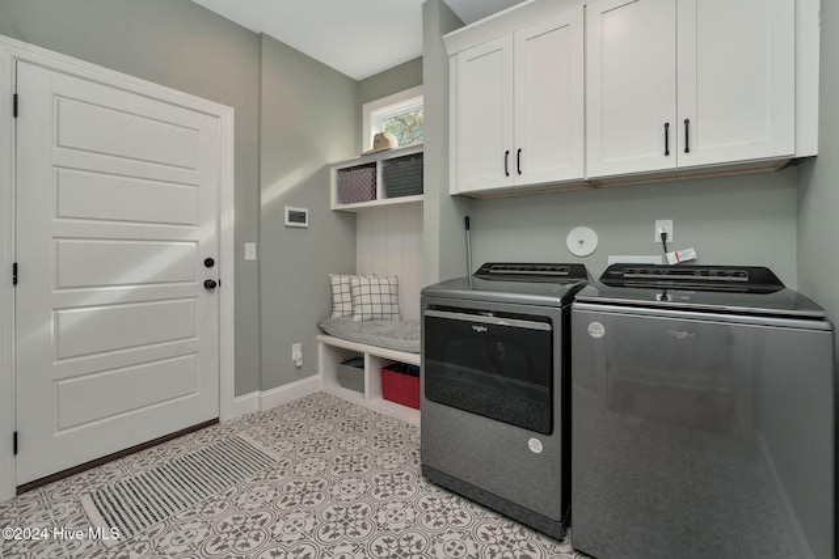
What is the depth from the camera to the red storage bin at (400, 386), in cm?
260.2
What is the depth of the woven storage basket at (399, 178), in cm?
266.7
